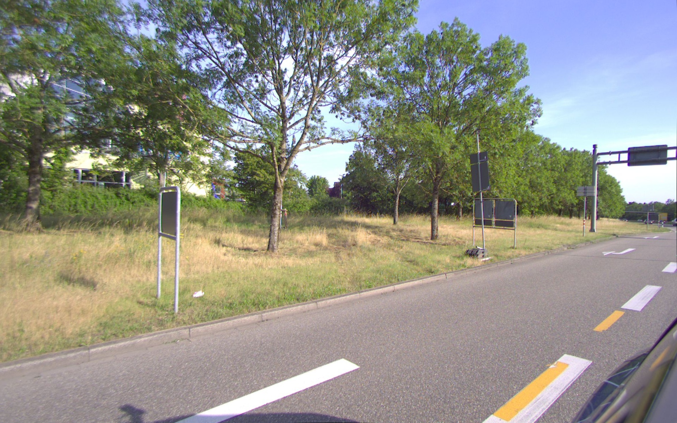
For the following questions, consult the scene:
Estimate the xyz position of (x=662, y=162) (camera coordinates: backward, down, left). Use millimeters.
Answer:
(-27676, -3445, -25936)

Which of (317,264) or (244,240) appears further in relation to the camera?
(244,240)

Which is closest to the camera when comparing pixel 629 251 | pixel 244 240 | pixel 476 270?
pixel 476 270

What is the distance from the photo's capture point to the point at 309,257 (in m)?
10.9

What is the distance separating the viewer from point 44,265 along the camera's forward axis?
7246 mm

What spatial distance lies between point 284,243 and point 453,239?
8742 millimetres

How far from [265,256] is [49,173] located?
20467mm

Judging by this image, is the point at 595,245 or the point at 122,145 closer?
the point at 122,145

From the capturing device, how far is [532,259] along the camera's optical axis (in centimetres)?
1167

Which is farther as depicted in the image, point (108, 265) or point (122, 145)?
point (122, 145)

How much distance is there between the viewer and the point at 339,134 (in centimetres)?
1102

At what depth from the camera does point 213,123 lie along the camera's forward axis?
8.76 metres

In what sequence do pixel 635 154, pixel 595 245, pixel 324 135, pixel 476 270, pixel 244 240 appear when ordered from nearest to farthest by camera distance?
pixel 476 270 < pixel 324 135 < pixel 244 240 < pixel 595 245 < pixel 635 154

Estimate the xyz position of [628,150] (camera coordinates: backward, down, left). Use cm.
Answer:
(-2895, -453, -2438)

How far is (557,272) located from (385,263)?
4.40 m

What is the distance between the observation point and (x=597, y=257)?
12210 millimetres

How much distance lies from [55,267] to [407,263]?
8094 mm

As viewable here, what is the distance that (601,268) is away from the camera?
977cm

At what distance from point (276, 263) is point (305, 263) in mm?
769

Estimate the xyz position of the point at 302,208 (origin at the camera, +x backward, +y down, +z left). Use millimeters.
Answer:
(-33948, 93, 3033)

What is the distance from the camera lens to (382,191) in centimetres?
3862

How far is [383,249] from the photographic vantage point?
13.1 meters

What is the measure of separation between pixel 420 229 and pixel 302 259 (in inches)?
512
